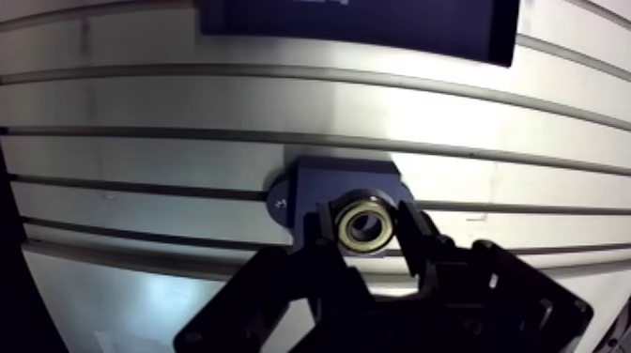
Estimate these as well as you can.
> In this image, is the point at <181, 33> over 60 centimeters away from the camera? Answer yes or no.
no
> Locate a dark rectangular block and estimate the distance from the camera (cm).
<357, 24>, 23 centimeters
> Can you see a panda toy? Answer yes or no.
no
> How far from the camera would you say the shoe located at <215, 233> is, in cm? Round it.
not in frame
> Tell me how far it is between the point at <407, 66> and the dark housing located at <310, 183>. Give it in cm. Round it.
11 centimeters
